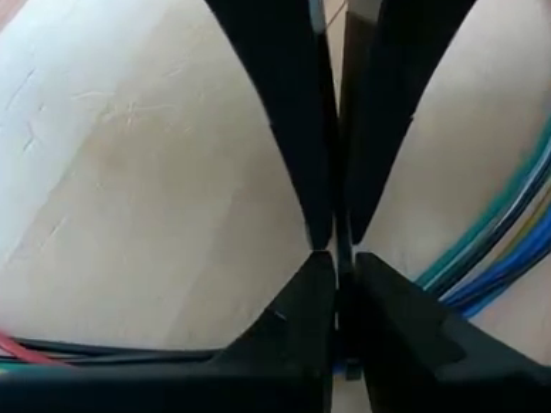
**Question:** how much behind point column 294, row 87 is point column 490, row 91
Tell me briefly.
**Answer:** 5.4cm farther.

**Question:** how much behind point column 341, row 206 is point column 547, row 197
Tell me briefly.
**Answer:** 2.5cm farther.

**Question:** How far into the scene is point column 418, row 156, counting from the camera? Tell me briefly.
**Answer:** The camera is 13.8cm from point column 418, row 156.

